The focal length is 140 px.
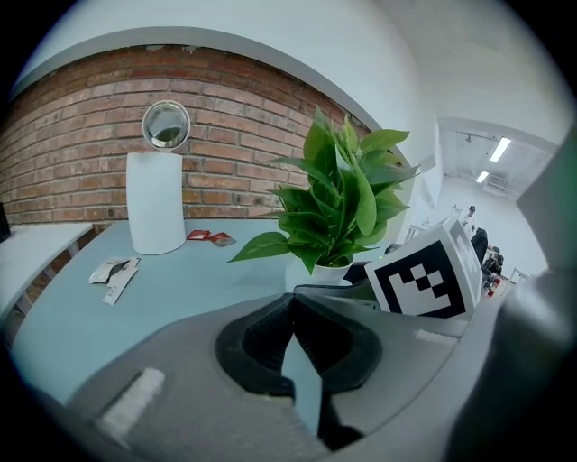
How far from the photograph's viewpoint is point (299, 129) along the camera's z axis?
535 millimetres

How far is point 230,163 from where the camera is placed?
456mm

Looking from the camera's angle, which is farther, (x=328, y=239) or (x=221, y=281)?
(x=221, y=281)

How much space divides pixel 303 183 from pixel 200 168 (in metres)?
0.45

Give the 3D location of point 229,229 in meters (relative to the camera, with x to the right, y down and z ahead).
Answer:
(-0.198, 0.001, 0.424)

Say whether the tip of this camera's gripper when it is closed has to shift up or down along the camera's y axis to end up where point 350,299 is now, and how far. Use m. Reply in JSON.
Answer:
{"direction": "down", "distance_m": 0.029}

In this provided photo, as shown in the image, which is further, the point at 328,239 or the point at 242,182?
the point at 242,182

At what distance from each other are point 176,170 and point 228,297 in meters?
0.27

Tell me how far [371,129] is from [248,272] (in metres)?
1.04

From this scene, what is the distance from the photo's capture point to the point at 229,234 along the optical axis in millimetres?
394

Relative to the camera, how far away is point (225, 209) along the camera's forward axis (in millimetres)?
507

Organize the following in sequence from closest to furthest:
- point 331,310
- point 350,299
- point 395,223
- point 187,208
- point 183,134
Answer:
point 331,310
point 350,299
point 183,134
point 187,208
point 395,223

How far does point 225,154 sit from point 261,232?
1.039ft

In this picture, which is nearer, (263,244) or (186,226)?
(263,244)

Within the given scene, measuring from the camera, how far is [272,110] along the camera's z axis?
1.465 ft

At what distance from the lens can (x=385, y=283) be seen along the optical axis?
0.09m

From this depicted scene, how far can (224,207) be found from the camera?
0.50 m

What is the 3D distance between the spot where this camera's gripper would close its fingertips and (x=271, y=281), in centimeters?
14.6

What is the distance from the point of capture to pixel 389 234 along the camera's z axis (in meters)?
1.35

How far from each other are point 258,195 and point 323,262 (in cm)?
46.4

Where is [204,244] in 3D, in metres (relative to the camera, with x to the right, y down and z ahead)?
(-0.215, 0.040, 0.308)

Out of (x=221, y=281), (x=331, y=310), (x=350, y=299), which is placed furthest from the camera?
(x=221, y=281)

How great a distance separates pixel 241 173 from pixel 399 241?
1772 mm

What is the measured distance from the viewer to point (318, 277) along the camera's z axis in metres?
0.17

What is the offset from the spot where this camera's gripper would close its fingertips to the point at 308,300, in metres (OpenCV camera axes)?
(0.006, -0.001, -0.016)

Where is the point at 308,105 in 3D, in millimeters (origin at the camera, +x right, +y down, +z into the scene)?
(87, -579, 501)

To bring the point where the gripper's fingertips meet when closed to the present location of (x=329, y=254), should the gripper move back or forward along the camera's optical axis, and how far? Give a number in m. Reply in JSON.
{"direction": "forward", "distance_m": 0.053}
